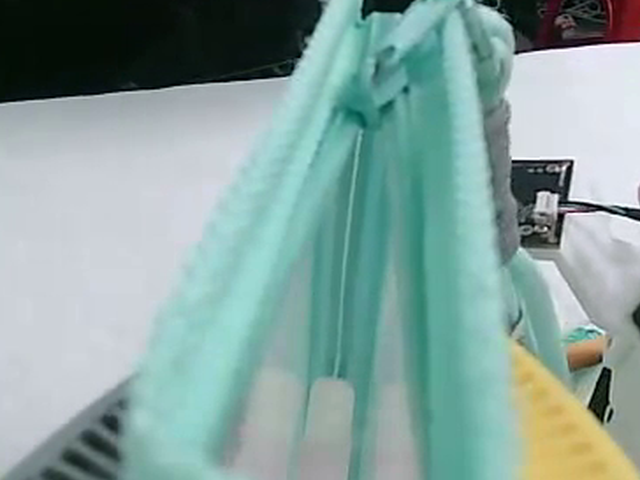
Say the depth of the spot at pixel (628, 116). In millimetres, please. 520 millimetres
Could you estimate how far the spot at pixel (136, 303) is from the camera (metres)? 0.375 metres
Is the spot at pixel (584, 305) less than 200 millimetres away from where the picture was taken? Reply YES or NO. NO
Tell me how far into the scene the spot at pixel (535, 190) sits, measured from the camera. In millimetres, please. 393 millimetres
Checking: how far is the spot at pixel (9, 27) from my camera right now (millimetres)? 662 millimetres
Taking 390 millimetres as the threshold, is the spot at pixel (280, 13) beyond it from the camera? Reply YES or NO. YES
